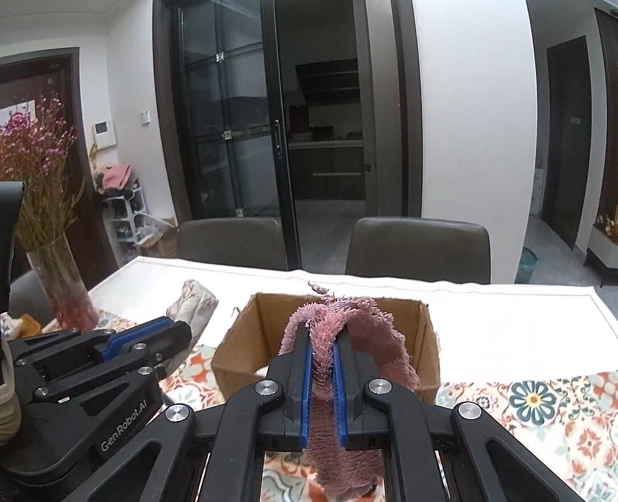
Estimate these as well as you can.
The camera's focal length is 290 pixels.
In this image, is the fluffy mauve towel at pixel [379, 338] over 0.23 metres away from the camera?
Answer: No
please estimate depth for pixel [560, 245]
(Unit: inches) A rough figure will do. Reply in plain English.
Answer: Along the camera's viewing axis, pixel [560, 245] is 84 inches out.
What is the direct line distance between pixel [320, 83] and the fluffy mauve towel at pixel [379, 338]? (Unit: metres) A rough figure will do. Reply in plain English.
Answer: Going straight from pixel [320, 83] to the fluffy mauve towel at pixel [379, 338] covers 3.70 metres.
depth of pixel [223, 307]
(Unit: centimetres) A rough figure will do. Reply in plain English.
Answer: The distance between the lens and pixel [223, 307] is 64 centimetres.
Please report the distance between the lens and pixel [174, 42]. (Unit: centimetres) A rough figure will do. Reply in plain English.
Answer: From the viewpoint of this photo, pixel [174, 42] is 142 centimetres away.
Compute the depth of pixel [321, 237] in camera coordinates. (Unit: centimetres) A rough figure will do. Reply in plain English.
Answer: Pixel [321, 237] lies at roughly 275 centimetres from the camera.
